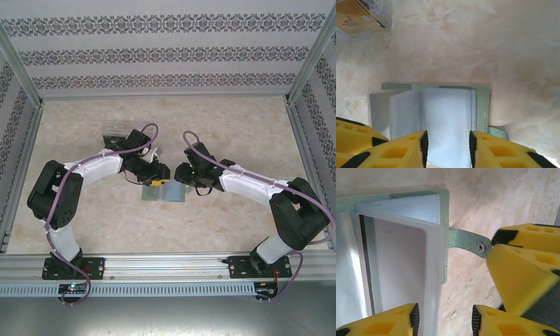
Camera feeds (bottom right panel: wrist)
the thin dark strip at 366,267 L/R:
left
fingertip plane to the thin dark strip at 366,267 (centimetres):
3.2
